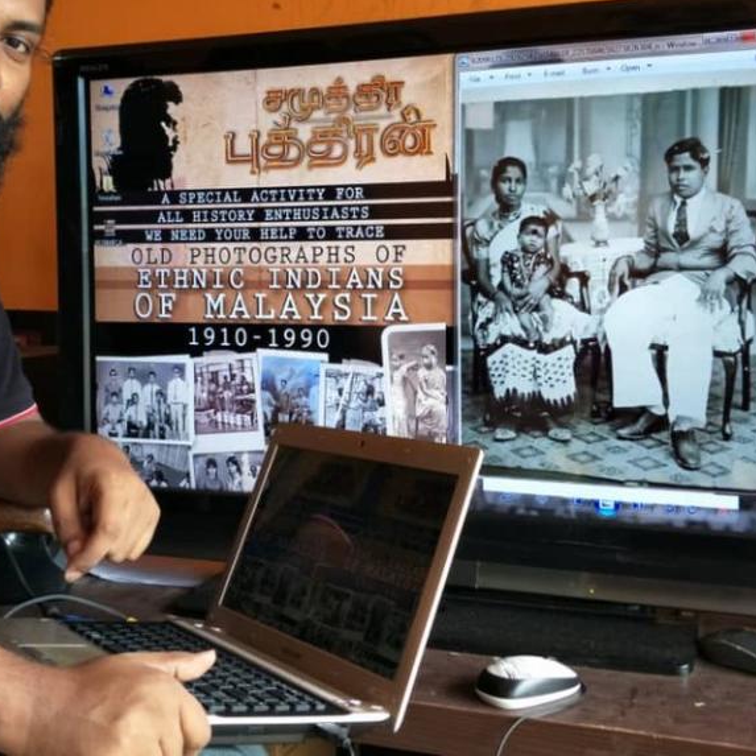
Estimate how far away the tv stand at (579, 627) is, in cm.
110.4
